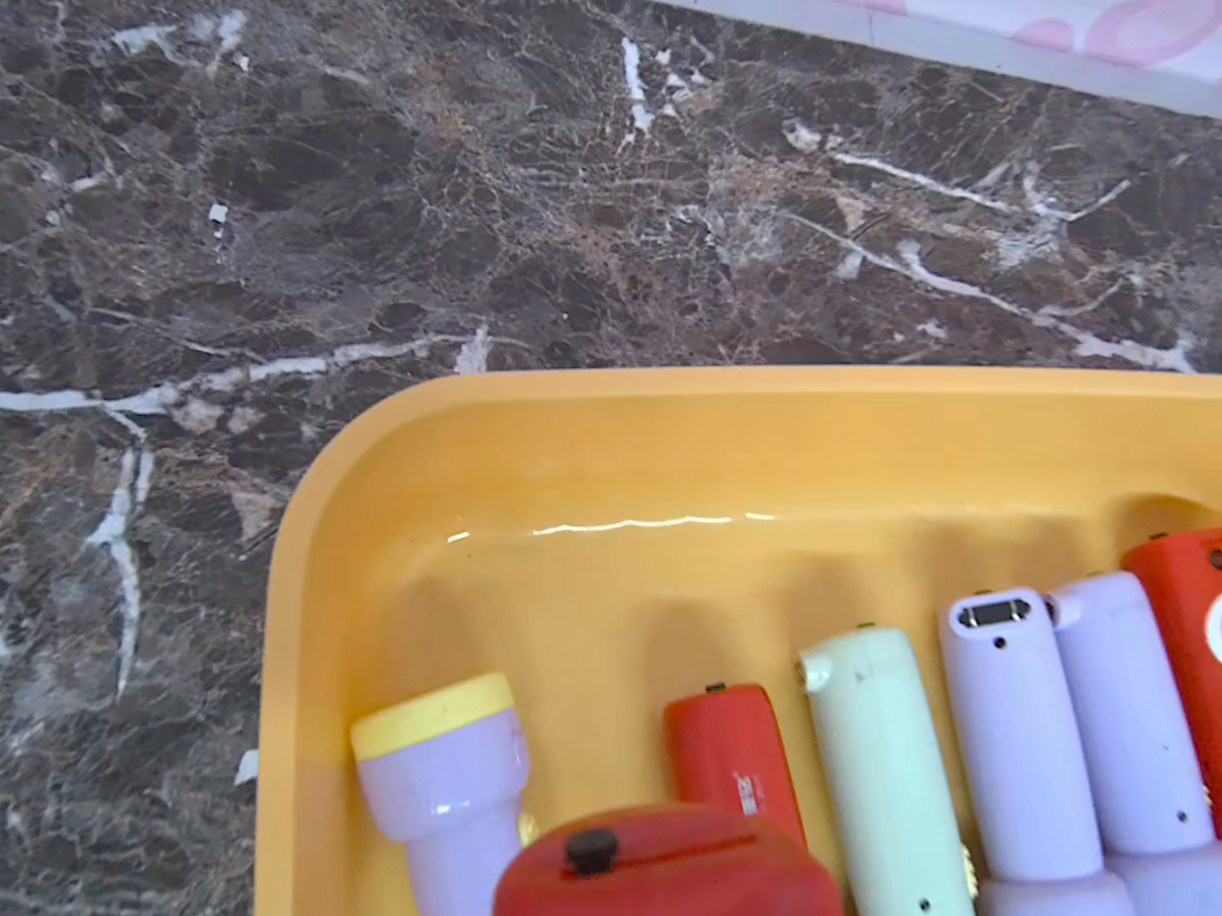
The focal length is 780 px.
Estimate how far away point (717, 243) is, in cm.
30.4
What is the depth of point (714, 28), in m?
0.325
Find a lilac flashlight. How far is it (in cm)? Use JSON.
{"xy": [1182, 872], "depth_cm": 24.3}
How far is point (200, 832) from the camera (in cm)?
23.0
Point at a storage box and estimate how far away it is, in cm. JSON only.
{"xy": [602, 534], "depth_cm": 26.5}
